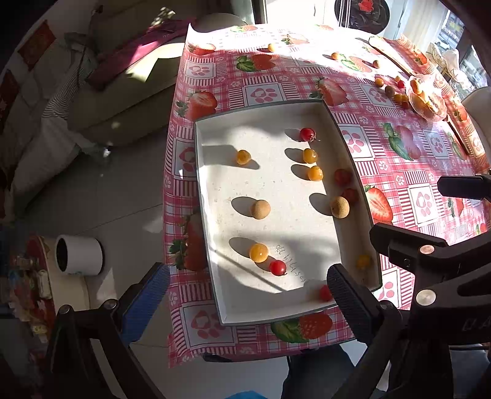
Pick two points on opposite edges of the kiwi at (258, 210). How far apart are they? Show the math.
Physical size ≈ 2.6 cm
Edge pixels: (253, 216), (267, 202)
Size in pixels = sqrt((267 - 253)^2 + (216 - 202)^2) = 20 px
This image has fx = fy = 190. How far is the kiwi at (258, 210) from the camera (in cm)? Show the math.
Depth = focal length * physical size / size in pixels = 190 * 2.6 / 20 = 24.7 cm
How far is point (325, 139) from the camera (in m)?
0.267
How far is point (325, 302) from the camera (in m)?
0.201
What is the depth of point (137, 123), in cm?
76.3
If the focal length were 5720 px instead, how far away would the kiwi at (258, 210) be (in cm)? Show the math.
Depth = focal length * physical size / size in pixels = 5720 * 2.6 / 20 = 743.6 cm
